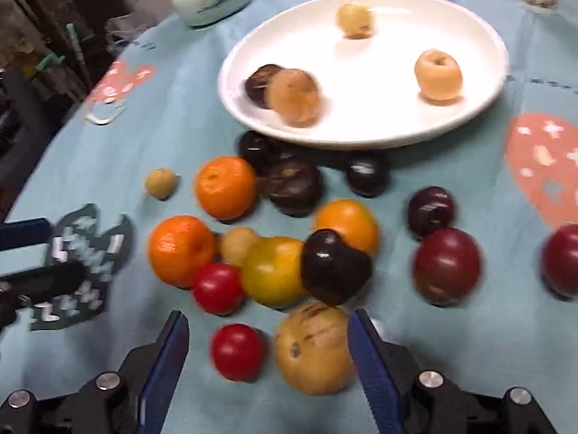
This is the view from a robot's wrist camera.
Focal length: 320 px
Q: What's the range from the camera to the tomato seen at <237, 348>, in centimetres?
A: 16.2 centimetres.
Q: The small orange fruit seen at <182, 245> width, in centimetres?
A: 4.5 centimetres.
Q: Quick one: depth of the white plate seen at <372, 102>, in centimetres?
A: 23.4 centimetres.
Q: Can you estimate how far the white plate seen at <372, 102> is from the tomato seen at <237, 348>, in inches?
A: 8.0 inches.
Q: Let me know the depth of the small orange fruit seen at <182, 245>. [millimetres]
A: 192 millimetres.
